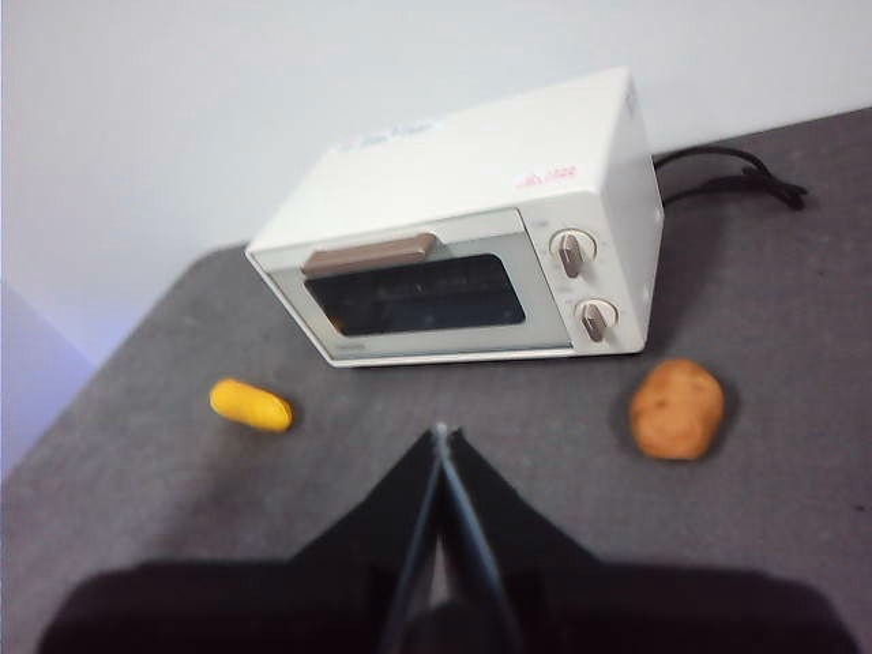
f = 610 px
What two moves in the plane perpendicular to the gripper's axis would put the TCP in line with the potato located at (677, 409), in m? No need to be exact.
Right: 0.18 m and down: 0.16 m.
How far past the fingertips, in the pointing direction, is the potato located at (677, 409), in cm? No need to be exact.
30 cm.
